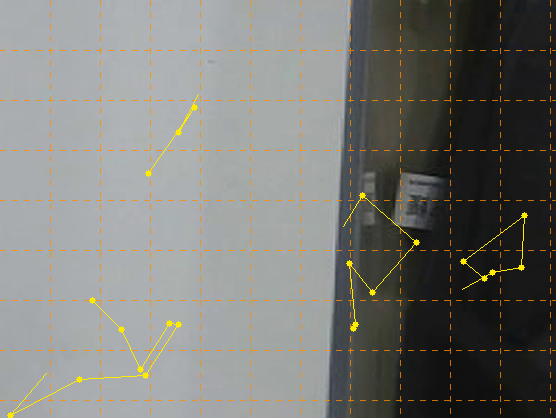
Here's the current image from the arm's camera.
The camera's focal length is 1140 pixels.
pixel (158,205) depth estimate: 0.515m
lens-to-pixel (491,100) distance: 0.483m
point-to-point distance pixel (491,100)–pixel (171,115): 0.143m
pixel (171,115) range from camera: 0.524m
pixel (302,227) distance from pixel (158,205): 0.066m
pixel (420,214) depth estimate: 0.486m
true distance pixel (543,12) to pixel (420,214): 0.097m
